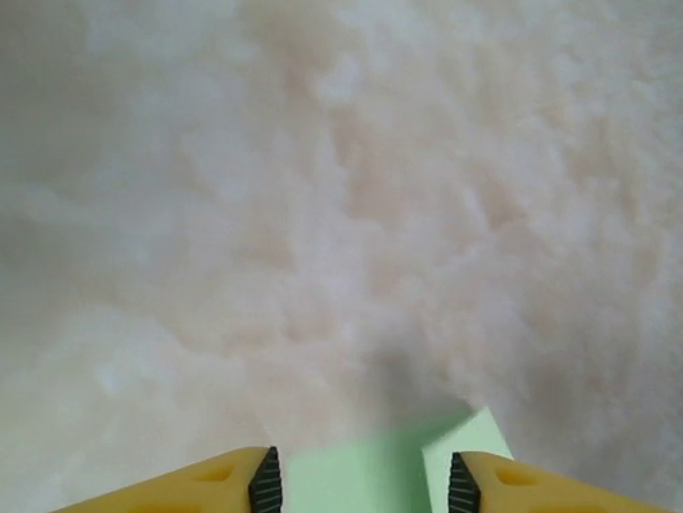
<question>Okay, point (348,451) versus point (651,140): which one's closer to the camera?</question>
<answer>Point (348,451).</answer>
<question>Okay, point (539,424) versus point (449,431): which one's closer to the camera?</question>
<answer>Point (449,431).</answer>
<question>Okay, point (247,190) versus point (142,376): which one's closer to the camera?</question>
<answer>Point (142,376).</answer>
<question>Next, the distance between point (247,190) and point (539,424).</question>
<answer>0.201m.</answer>
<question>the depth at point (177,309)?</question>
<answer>0.149m.</answer>
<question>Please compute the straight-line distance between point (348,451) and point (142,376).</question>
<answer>0.080m.</answer>
